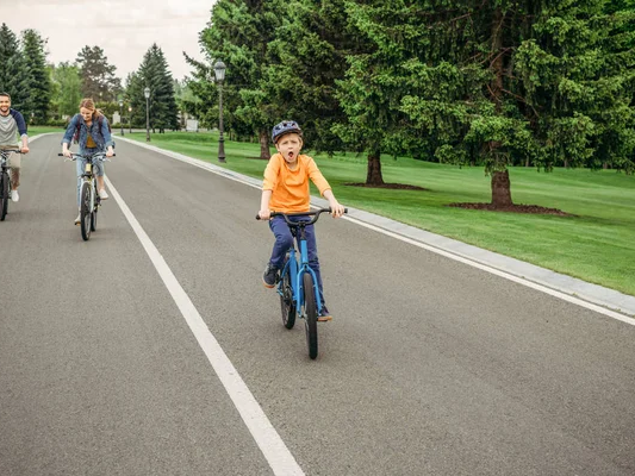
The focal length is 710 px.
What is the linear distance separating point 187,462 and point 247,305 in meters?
3.66

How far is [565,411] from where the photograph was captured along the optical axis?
16.0 ft

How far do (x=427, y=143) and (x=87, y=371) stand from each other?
16.1 meters

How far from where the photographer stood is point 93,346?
618 cm

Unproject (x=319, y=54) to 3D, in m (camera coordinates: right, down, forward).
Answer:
(0.09, -6.48, 25.03)

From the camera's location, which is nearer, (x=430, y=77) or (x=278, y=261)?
(x=278, y=261)

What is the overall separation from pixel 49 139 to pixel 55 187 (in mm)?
42486

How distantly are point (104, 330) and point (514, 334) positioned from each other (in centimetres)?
385

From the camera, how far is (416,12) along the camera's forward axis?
19268 millimetres

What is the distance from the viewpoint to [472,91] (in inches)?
721

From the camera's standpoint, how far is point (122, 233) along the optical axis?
12146 millimetres

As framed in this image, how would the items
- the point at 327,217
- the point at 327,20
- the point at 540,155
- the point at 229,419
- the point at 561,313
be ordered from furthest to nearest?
the point at 327,20, the point at 540,155, the point at 327,217, the point at 561,313, the point at 229,419

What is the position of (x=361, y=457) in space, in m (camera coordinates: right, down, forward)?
(0.26, 1.28, 4.13)

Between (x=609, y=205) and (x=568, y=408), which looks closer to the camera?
(x=568, y=408)

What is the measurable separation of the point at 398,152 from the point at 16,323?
16.4 m

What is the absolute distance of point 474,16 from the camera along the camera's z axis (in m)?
18.9

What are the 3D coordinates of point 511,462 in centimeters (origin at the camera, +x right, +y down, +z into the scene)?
(112, 130, 410)

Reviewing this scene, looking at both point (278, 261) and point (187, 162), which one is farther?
point (187, 162)

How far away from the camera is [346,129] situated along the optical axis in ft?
76.3

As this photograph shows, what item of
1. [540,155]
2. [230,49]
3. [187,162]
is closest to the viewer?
[540,155]

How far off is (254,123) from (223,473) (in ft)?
116

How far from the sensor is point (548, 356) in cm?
609

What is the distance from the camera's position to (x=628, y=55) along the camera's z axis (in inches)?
737
